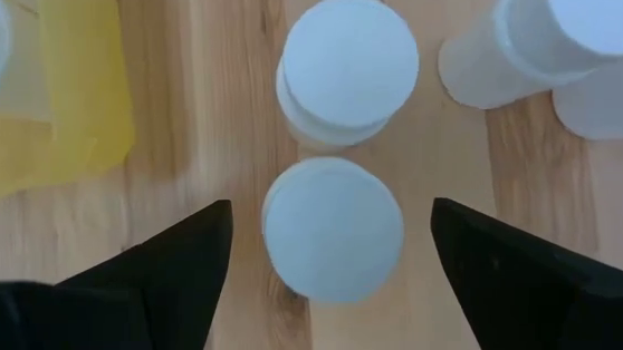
> Any idea how wide the round cap @ [351, 56] is, in cm? Round it. Just the number.
4
> How far does the camera sit from the yellow basket, in cm? Round it. Just the number.
16
